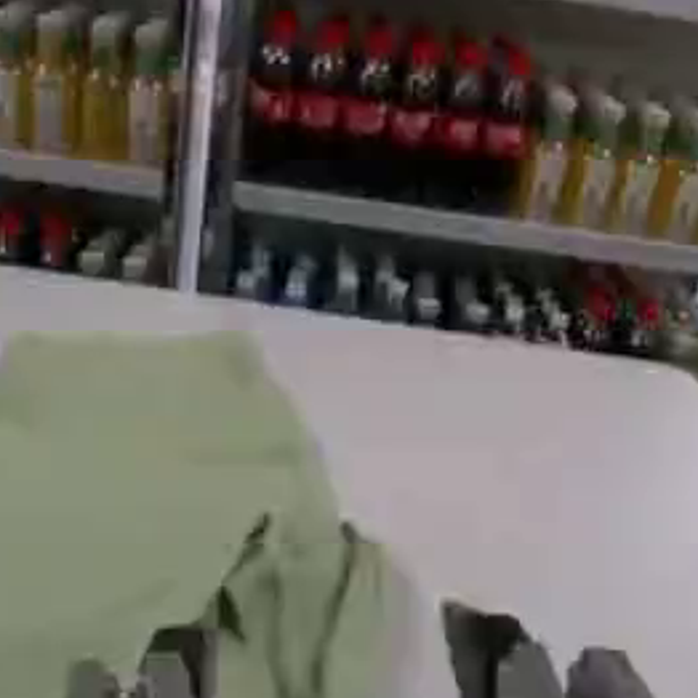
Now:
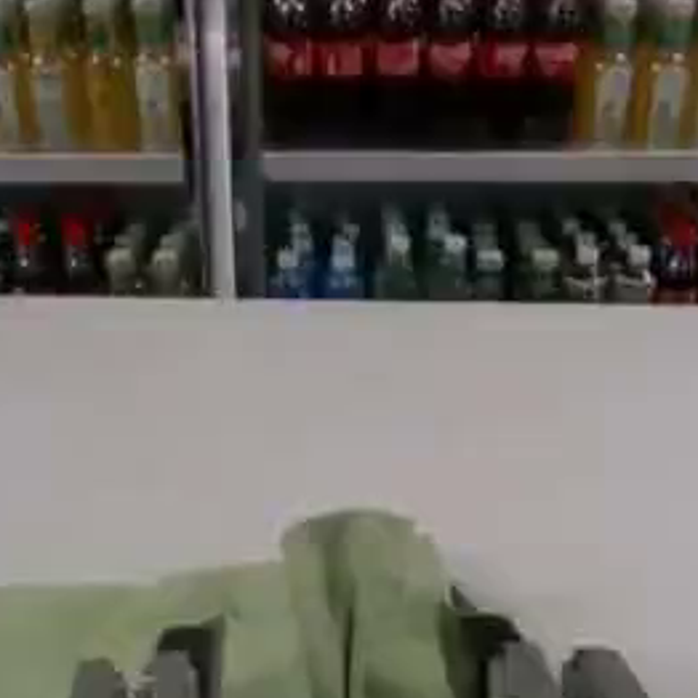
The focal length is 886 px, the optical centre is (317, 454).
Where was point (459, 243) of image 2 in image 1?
[402, 289]
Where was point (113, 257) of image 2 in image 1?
[85, 257]
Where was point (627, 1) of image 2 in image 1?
[568, 98]
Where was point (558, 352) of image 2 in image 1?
[454, 370]
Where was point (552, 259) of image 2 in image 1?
[483, 314]
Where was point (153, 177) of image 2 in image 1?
[133, 189]
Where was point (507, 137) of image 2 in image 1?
[454, 200]
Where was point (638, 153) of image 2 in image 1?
[566, 230]
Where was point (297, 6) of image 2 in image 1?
[282, 59]
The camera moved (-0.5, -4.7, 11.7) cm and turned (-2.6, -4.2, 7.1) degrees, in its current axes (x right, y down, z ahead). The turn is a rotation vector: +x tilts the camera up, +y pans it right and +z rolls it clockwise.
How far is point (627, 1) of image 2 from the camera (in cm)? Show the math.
Match in image 1: (568, 98)
Lens distortion: small
Corrected for the turn = (568, 98) rotated by (2.6, 4.2, -7.1) degrees = (595, 8)
Disparity in x = 595 − 627 = -32 px
Pixels from centre = 595 − 317 = 278 px
Depth = (focal length × move right − pixels from centre × move ahead) / disparity = (886 × (-0.5) − 278 × 11.7) / (-32) = (-443 − 3252.6) / (-32) = -3695.6 / (-32) = 115.5 cm
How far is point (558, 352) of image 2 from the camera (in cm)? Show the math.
Match in image 1: (454, 370)
Lens distortion: small
Corrected for the turn = (454, 370) rotated by (2.6, 4.2, -7.1) degrees = (508, 307)
Disparity in x = 508 − 558 = -50 px
Pixels from centre = 508 − 317 = 191 px
Depth = (focal length × move right − pixels from centre × move ahead) / disparity = (886 × (-0.5) − 191 × 11.7) / (-50) = (-443 − 2234.7) / (-50) = -2677.7 / (-50) = 53.6 cm
